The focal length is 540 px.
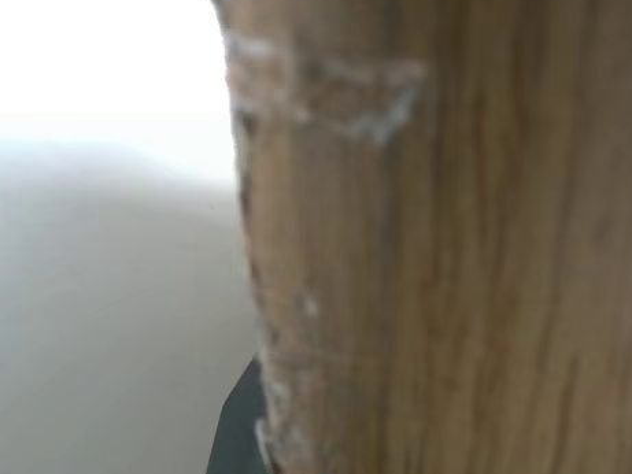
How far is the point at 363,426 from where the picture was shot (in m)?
0.058

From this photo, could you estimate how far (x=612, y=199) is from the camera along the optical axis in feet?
0.153

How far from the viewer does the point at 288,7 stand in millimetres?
46

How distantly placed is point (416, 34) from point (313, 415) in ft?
0.133

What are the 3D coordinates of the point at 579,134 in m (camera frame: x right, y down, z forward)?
(0.023, -0.009, 0.045)

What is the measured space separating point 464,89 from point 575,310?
24 millimetres

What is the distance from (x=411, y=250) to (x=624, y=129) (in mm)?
21

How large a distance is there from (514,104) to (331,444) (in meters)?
0.041

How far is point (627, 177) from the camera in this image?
0.046 m

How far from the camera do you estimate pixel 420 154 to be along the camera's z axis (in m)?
0.048

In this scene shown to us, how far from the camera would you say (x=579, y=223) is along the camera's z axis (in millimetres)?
48

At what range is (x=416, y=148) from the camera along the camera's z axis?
1.88 inches

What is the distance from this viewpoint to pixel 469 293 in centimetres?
5.2

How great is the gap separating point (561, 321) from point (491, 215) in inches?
0.52

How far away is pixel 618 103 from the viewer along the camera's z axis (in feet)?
0.145

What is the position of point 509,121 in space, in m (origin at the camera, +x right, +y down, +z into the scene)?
(0.017, -0.010, 0.046)

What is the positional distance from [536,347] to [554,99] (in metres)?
0.024

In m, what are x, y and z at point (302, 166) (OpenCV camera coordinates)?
(-0.001, -0.007, 0.051)
